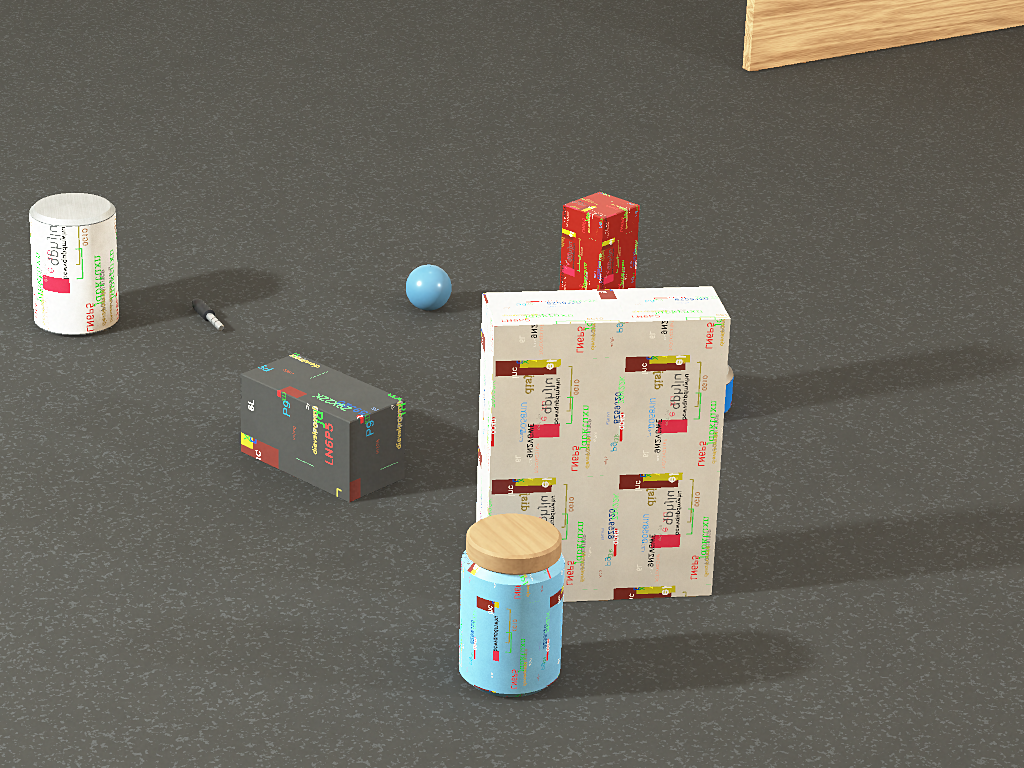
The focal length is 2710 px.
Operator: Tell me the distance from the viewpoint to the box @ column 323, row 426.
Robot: 2.09 m
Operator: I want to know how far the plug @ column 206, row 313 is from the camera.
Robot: 2.41 m
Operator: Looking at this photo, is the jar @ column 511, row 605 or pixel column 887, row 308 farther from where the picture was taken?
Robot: pixel column 887, row 308
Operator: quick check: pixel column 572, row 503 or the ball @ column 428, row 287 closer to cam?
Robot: pixel column 572, row 503
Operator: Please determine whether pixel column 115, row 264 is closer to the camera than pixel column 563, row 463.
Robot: no
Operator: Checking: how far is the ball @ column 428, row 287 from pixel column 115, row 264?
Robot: 0.28 m
